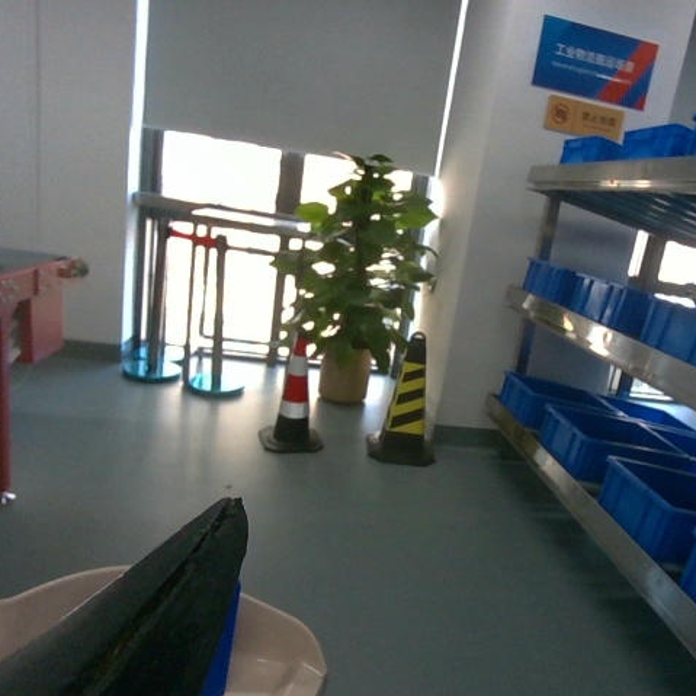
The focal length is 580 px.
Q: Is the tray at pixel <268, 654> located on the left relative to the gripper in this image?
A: Yes.
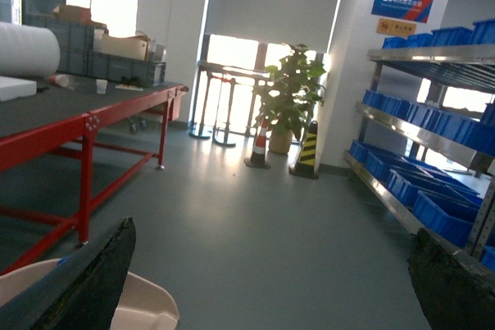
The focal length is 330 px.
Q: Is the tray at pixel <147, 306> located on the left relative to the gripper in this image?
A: Yes.
